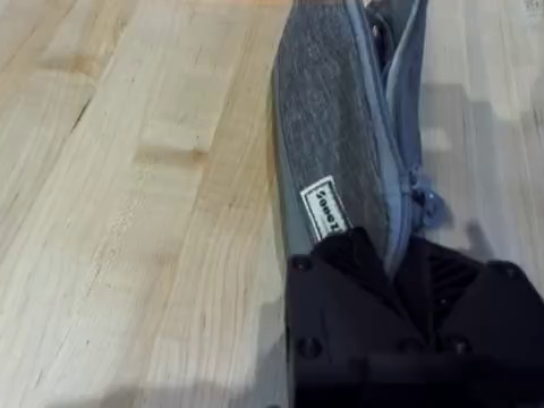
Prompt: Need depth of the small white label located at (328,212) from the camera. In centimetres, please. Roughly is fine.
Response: Estimated at 22 cm.

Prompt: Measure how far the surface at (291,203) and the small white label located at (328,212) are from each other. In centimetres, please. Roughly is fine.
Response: Close to 3 cm.

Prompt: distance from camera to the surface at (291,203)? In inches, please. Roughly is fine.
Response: It's 10 in away.

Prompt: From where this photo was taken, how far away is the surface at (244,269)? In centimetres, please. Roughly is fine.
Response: 24 cm from the camera.

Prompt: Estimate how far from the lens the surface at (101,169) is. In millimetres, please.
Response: Around 264 mm.

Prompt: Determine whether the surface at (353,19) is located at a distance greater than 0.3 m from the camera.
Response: no

